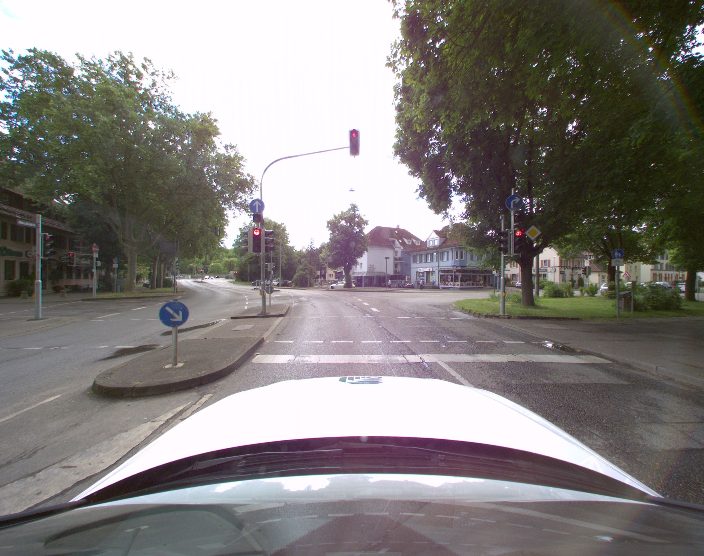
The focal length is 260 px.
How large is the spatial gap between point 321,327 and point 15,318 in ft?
43.9

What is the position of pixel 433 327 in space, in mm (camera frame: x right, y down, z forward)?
(2376, 1559, 8122)

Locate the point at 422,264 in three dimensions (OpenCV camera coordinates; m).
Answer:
(12.77, -2.29, 51.56)

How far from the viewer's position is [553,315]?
1067 cm

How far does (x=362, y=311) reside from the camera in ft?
39.8

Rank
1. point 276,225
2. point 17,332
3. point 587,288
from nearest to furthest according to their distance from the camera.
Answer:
1. point 17,332
2. point 587,288
3. point 276,225

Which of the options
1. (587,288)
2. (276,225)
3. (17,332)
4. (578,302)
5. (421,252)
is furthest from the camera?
(276,225)

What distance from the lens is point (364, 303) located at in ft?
52.6

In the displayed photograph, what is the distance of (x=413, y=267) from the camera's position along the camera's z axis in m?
54.1

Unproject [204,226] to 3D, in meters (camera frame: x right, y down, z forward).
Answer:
(-18.17, -5.93, 31.34)

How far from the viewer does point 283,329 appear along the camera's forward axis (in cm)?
786

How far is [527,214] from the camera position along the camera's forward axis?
15.5m

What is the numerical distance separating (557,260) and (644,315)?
1813 inches

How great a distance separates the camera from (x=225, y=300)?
19.3m

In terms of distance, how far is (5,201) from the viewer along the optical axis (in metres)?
21.6

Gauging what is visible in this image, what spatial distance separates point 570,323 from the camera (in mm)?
9358

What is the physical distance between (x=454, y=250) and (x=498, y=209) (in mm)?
31994

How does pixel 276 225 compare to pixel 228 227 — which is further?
pixel 276 225

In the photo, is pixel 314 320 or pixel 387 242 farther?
pixel 387 242

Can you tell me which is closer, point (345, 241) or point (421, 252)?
point (345, 241)

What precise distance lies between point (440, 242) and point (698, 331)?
40560mm

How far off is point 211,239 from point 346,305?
28.3 metres

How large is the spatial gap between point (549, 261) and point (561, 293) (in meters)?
31.8
